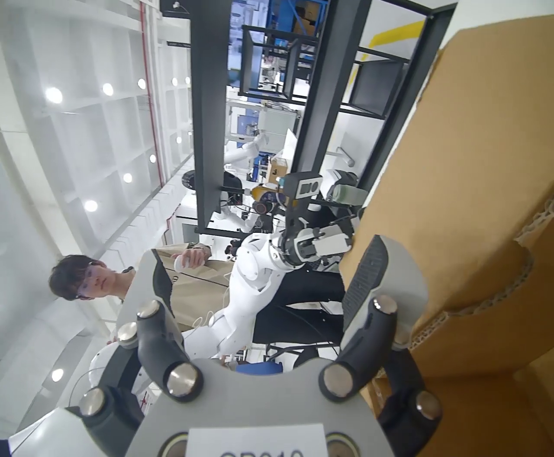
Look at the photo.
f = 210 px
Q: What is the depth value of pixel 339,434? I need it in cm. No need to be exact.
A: about 5 centimeters
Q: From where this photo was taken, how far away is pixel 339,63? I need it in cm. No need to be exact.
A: about 46 centimeters
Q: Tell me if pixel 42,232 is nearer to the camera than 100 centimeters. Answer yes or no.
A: no
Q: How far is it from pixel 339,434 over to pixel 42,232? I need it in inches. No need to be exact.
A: about 203 inches
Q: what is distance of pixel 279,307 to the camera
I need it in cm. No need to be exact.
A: about 84 centimeters
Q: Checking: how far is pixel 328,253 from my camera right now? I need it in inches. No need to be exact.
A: about 10 inches
